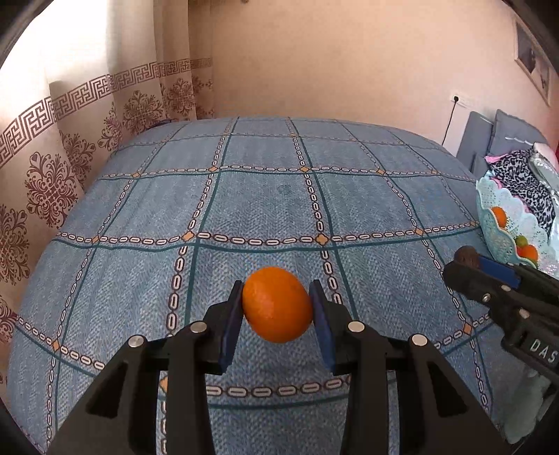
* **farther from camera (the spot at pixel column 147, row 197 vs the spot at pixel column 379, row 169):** The spot at pixel column 379, row 169
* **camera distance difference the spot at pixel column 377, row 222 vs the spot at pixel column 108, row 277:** 7 cm
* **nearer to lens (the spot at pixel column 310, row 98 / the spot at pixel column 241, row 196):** The spot at pixel column 241, row 196
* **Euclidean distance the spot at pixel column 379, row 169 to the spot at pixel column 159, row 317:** 35 cm
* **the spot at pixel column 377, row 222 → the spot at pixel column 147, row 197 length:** 28 cm
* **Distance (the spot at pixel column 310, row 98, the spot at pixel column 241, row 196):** 102 cm
